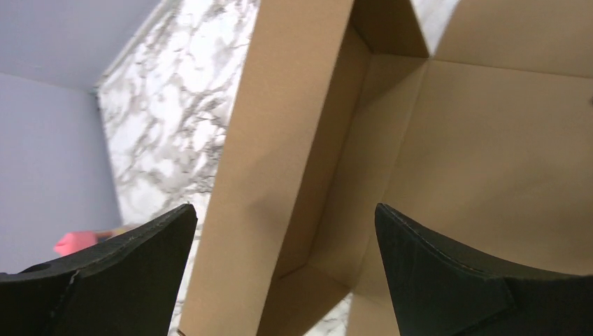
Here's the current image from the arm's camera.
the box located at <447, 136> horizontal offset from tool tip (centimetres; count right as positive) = 14.8
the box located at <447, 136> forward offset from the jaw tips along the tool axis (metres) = 0.126
